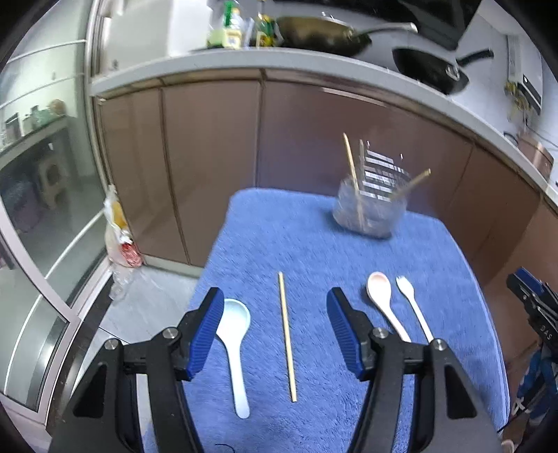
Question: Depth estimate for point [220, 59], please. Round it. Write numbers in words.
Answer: thirty-three centimetres

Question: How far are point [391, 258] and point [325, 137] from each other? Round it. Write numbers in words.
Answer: twenty-nine centimetres

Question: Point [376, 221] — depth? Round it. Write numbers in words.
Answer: thirty-eight centimetres

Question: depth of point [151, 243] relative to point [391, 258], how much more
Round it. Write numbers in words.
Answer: thirty-seven centimetres

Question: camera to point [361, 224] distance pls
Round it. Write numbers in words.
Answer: forty centimetres

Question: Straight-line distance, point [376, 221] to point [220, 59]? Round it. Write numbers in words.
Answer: forty-seven centimetres

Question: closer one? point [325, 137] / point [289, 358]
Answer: point [289, 358]

